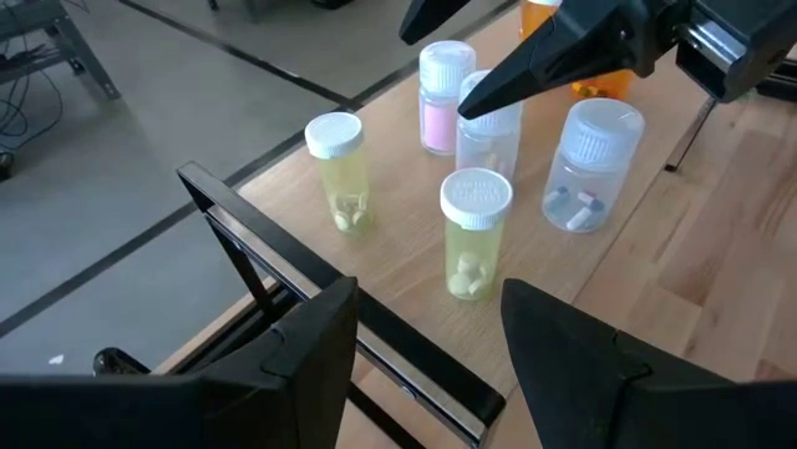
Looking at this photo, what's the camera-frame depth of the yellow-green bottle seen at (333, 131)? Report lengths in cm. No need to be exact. Close to 19cm.
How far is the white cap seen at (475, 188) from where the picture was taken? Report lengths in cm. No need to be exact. Around 15cm.
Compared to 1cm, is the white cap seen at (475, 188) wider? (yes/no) yes
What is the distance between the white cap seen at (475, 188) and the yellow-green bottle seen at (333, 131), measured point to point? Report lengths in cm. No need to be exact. approx 7cm
